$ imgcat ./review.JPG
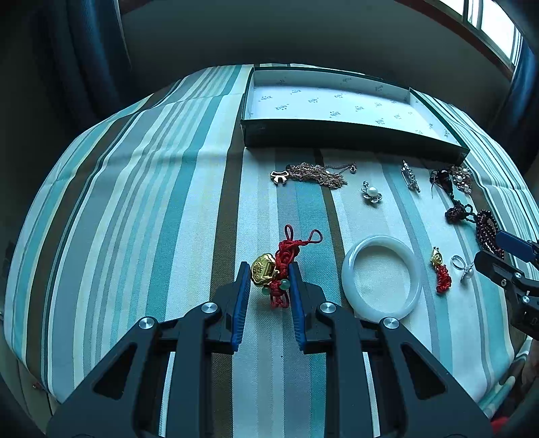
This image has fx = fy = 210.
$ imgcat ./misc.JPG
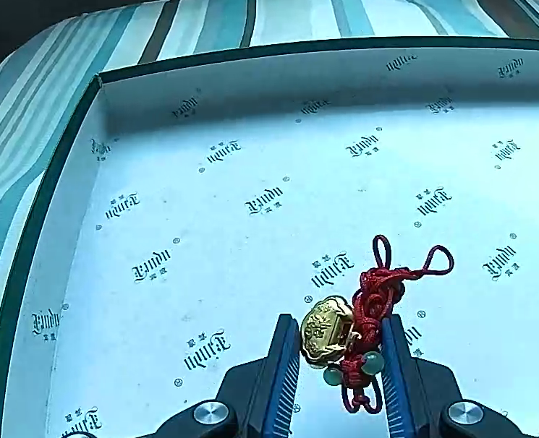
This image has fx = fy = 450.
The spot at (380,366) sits 11 cm from the camera.
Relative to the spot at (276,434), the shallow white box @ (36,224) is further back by 10 cm.
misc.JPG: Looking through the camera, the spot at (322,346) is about 12 cm away.
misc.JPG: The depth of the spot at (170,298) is 18 cm.
